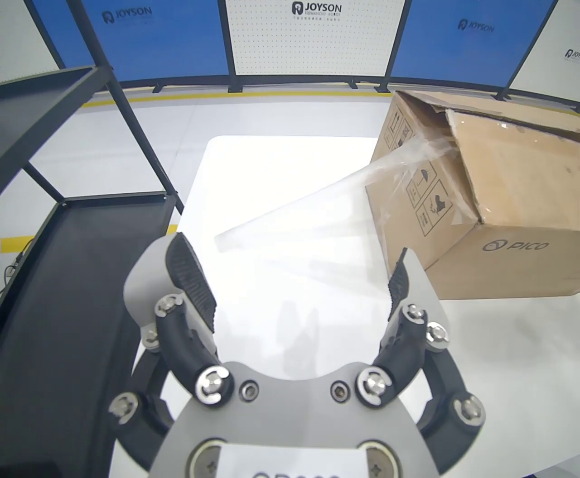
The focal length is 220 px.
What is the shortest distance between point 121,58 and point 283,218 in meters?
2.523

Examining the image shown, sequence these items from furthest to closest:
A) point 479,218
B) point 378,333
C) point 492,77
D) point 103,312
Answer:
point 492,77
point 103,312
point 378,333
point 479,218

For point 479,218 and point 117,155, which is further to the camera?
point 117,155

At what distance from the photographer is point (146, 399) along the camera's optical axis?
0.069 metres

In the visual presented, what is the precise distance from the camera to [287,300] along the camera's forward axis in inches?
11.30

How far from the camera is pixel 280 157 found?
458mm

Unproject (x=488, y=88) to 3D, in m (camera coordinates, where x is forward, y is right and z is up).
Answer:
(2.220, 2.173, 1.702)

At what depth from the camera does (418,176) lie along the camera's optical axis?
0.236 meters

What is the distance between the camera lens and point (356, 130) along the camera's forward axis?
173.2 centimetres

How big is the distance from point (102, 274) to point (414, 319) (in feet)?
2.117

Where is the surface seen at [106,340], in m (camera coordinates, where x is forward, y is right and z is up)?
(0.398, -0.367, -0.196)

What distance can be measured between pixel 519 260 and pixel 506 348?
14.4cm

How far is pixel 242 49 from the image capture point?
1.819 m

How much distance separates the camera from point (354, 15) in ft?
5.519

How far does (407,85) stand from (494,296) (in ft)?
8.838

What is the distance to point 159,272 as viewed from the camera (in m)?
0.083

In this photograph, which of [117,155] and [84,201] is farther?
[117,155]

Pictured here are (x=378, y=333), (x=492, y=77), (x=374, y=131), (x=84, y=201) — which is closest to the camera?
(x=378, y=333)

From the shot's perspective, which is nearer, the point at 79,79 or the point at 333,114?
the point at 79,79

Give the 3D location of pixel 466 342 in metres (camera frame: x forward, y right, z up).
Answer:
(0.260, 0.215, -0.130)

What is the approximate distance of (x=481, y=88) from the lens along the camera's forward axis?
2.226 meters

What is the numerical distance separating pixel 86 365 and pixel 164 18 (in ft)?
7.862

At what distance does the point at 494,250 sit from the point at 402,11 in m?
2.552
